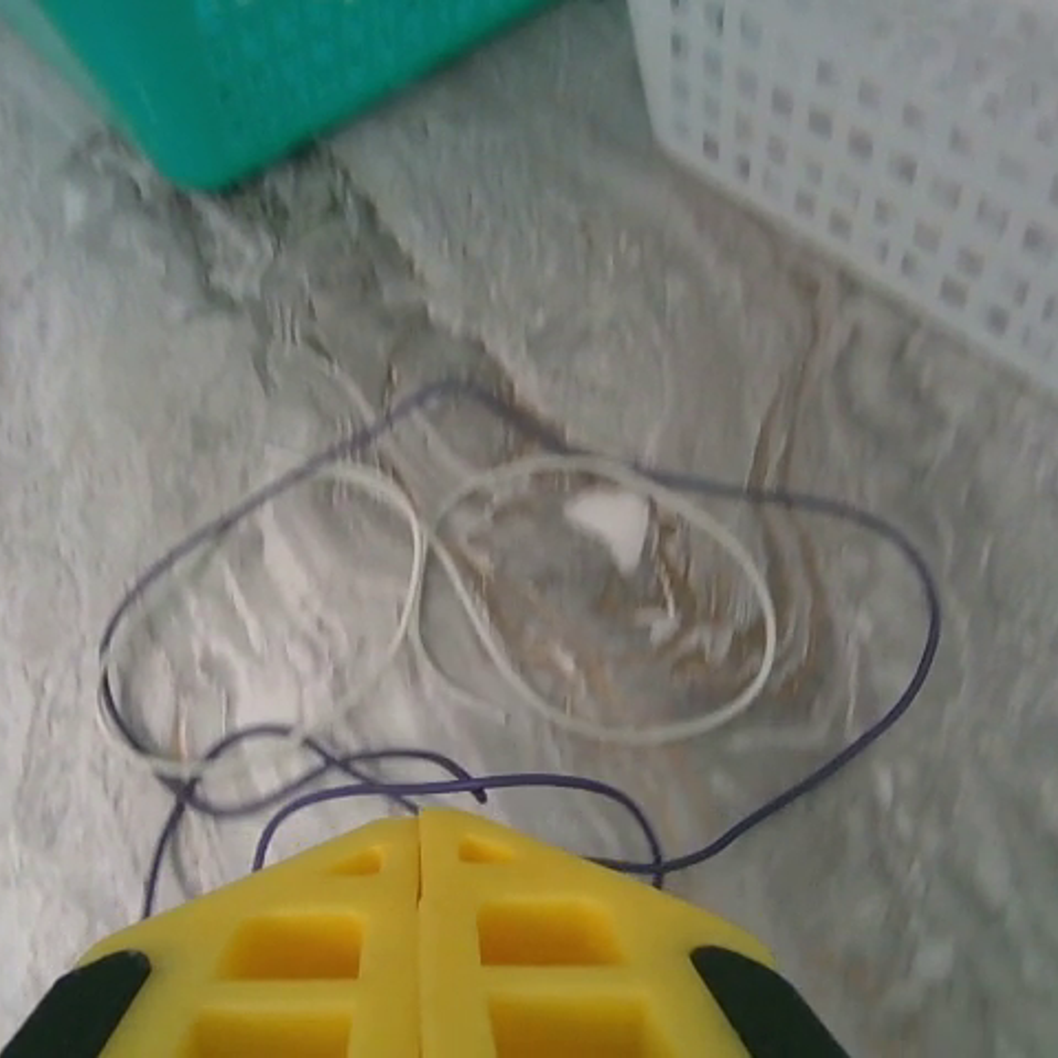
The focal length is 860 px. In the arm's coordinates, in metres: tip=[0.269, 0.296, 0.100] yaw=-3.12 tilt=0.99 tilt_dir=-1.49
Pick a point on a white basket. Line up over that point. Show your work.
White basket: at (926, 137)
Going straight down, the gripper lands at: (459, 938)
Offset right in the picture: about 0.103 m
Offset up in the picture: about 0.135 m
Picture right, in the arm's axes = (cos(yaw), sin(yaw)) = (cos(-3.12), sin(-3.12)) = (-1.000, -0.022)
Picture up, in the arm's axes = (-sin(yaw), cos(yaw)) = (0.022, -1.000)
Move = offset right * picture right + offset up * picture up = 0.103 * (-1.000, -0.022) + 0.135 * (0.022, -1.000) = (-0.100, -0.137) m
Target = tip + move = (0.269, 0.296) + (-0.100, -0.137) = (0.169, 0.159) m
Length of the move = sqrt((-0.100)^2 + (-0.137)^2) = 0.170 m
Lined up to begin with (within 0.02 m)? 0.170 >= 0.02, so no
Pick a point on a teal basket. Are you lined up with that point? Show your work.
Teal basket: at (217, 87)
Going straight down, the gripper lands at: (459, 938)
Offset right in the picture: about -0.053 m
Offset up in the picture: about 0.201 m
Picture right, in the arm's axes = (cos(yaw), sin(yaw)) = (cos(-3.12), sin(-3.12)) = (-1.000, -0.022)
Picture up, in the arm's axes = (-sin(yaw), cos(yaw)) = (0.022, -1.000)
Move = offset right * picture right + offset up * picture up = -0.053 * (-1.000, -0.022) + 0.201 * (0.022, -1.000) = (0.057, -0.200) m
Target = tip + move = (0.269, 0.296) + (0.057, -0.200) = (0.326, 0.096) m
Length of the move = sqrt(0.057^2 + (-0.200)^2) = 0.208 m
Lined up (within 0.02 m)? 0.208 >= 0.02, so no
